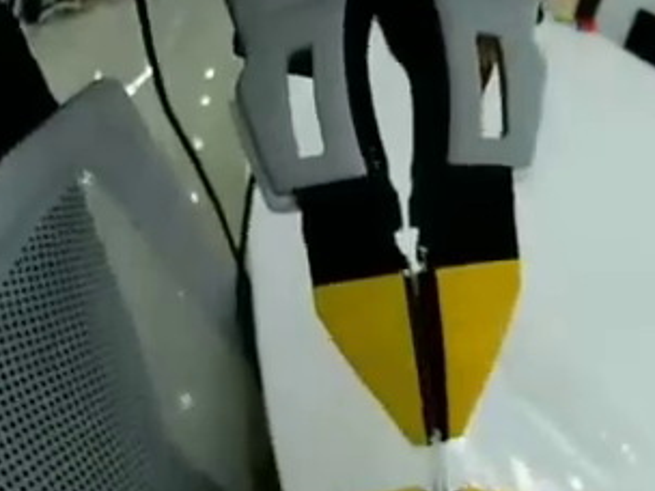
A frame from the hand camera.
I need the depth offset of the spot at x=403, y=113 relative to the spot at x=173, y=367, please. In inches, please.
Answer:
With the spot at x=173, y=367 set to zero depth, the spot at x=403, y=113 sits at 10.9 inches.
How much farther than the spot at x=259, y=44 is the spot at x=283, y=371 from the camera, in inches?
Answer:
Relative to the spot at x=259, y=44, the spot at x=283, y=371 is further back by 6.2 inches.
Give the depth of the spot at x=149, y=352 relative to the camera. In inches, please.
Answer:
Seen from the camera, the spot at x=149, y=352 lies at a depth of 9.6 inches.
